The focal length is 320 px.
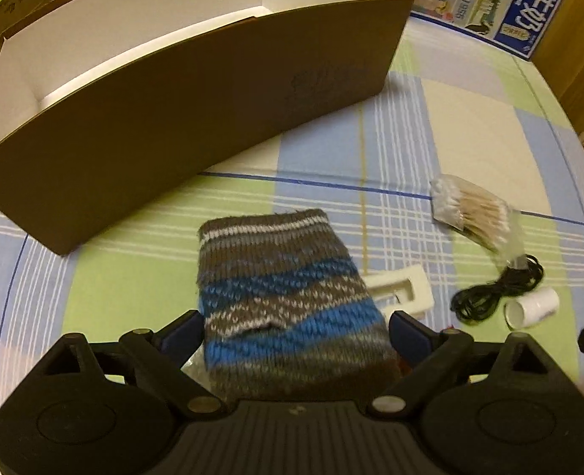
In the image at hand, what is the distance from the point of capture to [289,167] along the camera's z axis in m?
0.250

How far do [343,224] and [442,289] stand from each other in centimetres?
9.1

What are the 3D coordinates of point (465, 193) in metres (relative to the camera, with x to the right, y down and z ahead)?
(0.138, -0.035, 0.222)

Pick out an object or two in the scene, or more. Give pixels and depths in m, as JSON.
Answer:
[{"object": "knitted sock", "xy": [280, 291], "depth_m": 0.158}, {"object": "brown box", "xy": [178, 109], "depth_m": 0.172}]

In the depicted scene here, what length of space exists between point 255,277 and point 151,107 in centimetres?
11.4

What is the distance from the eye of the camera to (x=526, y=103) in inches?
13.10

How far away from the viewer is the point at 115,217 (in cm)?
21.4

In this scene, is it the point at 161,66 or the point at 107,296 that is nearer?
the point at 161,66

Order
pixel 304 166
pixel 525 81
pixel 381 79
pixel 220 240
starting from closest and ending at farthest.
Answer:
pixel 220 240 → pixel 304 166 → pixel 381 79 → pixel 525 81

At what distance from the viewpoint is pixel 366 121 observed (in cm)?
27.8

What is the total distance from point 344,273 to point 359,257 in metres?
0.061

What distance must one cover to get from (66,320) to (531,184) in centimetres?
45.0

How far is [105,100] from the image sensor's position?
133mm

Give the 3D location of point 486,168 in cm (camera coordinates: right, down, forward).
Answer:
(19.5, -6.9, 26.8)

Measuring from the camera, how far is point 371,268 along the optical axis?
21.8 cm

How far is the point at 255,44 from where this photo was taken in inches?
6.39

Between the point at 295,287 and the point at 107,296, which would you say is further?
the point at 107,296

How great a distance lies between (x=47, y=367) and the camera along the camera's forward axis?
0.064 metres
